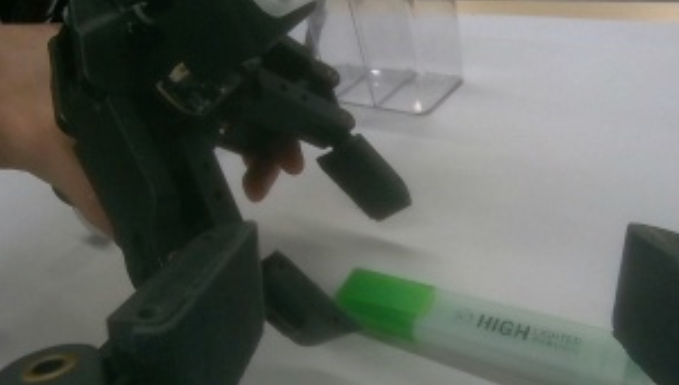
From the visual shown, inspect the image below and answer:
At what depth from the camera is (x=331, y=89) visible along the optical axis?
21.9cm

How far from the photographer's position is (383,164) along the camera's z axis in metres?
0.22

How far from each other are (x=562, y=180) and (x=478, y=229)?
0.06m

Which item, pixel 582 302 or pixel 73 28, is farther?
pixel 582 302

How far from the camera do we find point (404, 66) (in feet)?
1.05

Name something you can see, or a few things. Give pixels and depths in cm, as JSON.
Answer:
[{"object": "highlighter", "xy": [492, 340], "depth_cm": 17.2}]

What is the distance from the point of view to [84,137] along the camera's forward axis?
152 millimetres

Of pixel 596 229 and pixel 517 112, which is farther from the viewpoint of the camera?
pixel 517 112

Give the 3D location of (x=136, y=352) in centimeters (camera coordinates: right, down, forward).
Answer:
(-2.5, 2.0, 6.4)

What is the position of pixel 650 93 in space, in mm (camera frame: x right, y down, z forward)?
(196, -62, 292)

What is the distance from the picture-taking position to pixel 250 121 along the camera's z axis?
193 mm

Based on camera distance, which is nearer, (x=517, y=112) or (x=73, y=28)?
(x=73, y=28)

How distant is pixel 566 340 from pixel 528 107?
192mm

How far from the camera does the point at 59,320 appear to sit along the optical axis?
0.27 meters

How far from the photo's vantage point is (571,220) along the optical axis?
0.740 ft

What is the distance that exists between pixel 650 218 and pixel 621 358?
0.305ft

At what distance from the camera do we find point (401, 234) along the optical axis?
250mm

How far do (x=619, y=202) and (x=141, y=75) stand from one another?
0.694 feet
